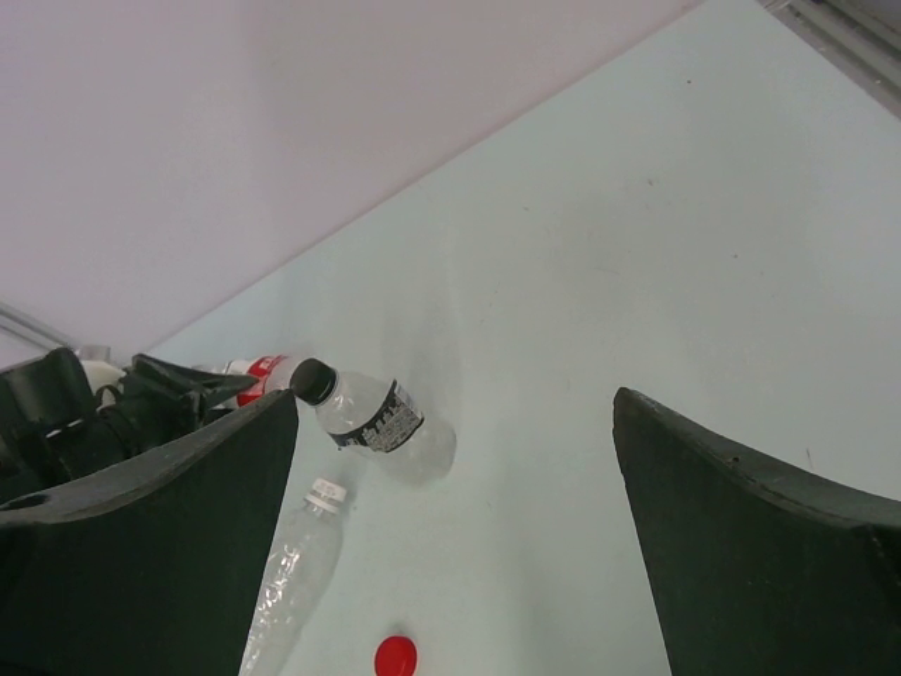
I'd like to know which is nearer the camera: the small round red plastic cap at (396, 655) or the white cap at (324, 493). the small round red plastic cap
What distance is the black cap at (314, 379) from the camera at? 0.378 meters
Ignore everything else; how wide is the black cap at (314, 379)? 0.029 meters
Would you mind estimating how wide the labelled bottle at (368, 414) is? 0.060 meters
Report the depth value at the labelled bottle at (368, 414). 0.395 meters
